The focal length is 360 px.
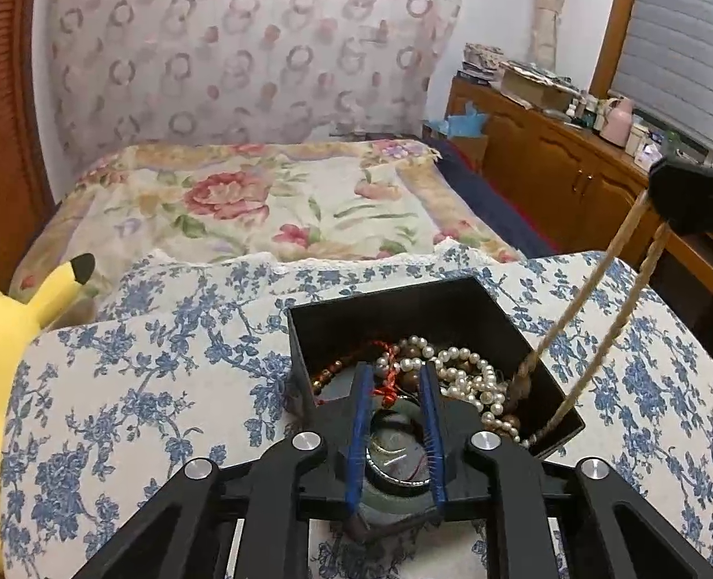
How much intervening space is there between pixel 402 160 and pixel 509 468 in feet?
4.07

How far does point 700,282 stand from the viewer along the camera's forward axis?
2.684 ft

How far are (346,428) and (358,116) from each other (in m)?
2.10

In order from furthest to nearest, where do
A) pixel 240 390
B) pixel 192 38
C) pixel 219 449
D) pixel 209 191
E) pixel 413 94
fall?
pixel 413 94
pixel 192 38
pixel 209 191
pixel 240 390
pixel 219 449

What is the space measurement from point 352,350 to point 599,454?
19.5cm

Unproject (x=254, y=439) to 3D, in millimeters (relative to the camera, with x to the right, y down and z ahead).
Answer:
(-63, 89, 194)

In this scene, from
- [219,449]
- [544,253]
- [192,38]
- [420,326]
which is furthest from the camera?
[192,38]

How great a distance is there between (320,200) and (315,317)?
81.8 cm

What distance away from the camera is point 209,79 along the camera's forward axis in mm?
1504

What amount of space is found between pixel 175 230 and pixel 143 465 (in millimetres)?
744

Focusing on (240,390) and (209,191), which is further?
(209,191)

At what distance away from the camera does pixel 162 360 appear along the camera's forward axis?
0.23m

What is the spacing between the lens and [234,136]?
1.77 meters

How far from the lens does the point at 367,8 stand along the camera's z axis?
1.47m

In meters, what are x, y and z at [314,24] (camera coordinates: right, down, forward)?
(-0.262, -1.374, 1.475)

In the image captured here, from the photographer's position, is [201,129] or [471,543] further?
[201,129]

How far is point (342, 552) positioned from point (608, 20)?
2.25 m

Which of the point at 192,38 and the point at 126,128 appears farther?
the point at 126,128

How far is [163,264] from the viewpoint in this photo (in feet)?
2.06

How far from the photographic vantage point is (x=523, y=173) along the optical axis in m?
1.53

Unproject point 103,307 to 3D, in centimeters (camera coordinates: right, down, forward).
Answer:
(-44.9, 3.3, 51.2)

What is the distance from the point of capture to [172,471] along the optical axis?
0.17m

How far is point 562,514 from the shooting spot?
58mm
